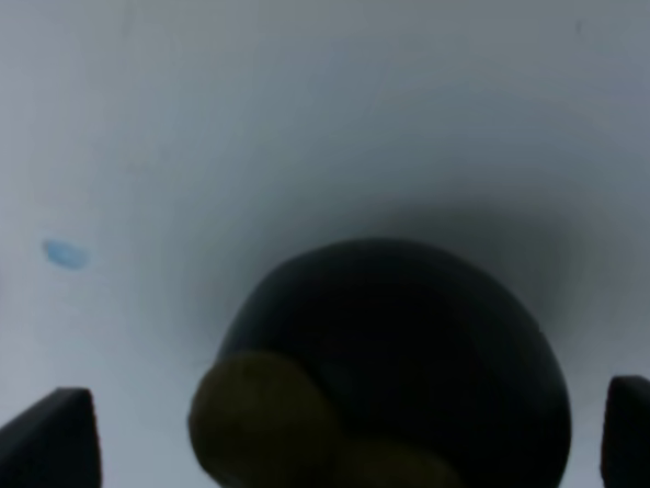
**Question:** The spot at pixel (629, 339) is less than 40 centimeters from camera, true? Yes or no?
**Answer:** yes

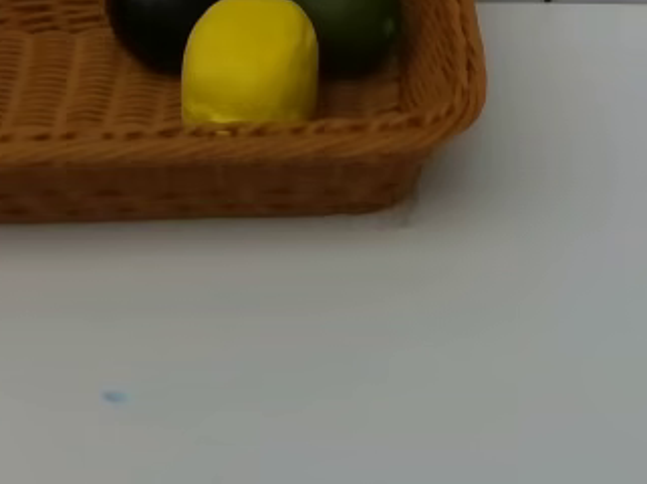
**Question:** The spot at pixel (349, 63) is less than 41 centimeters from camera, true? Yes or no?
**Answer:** no

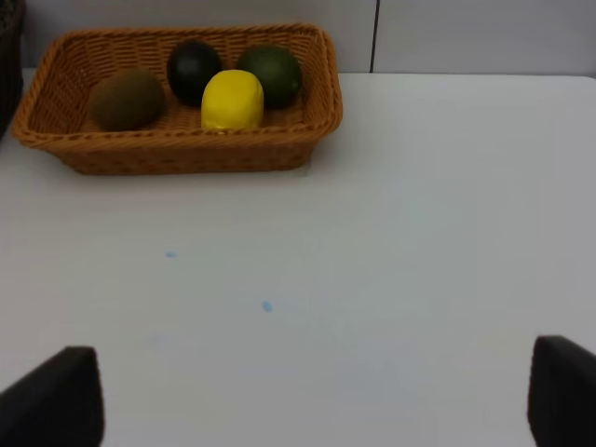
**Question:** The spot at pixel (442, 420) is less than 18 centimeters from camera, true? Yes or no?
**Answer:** no

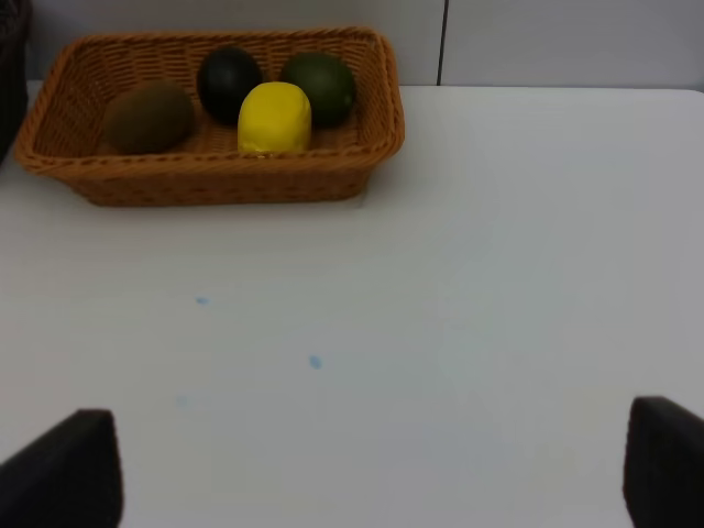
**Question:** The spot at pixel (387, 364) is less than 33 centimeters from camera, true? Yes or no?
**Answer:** no

